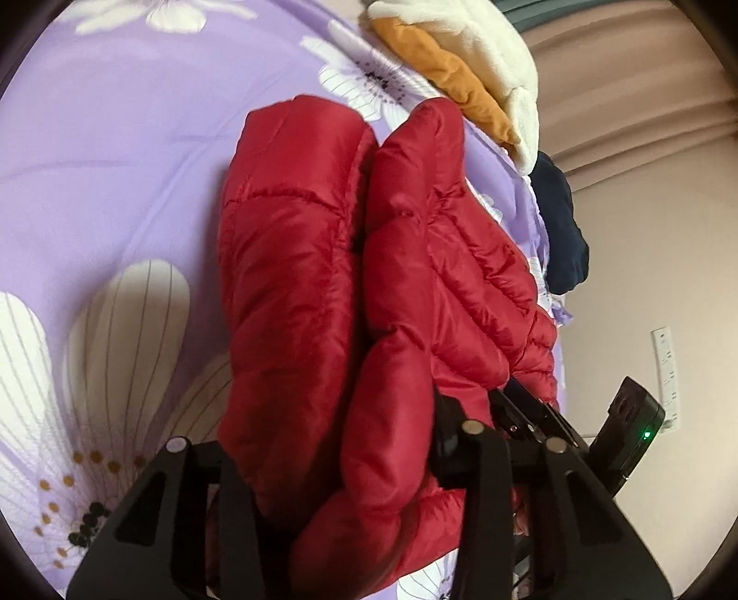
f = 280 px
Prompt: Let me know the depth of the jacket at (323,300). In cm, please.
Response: 8.3 centimeters

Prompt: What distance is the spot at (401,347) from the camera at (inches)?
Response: 3.1 inches

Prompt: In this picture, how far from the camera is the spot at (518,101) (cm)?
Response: 35.5 centimeters

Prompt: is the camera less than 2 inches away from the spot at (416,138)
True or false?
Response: false

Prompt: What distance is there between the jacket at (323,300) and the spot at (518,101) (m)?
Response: 0.525 meters

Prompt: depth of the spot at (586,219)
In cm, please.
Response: 109.8 centimeters

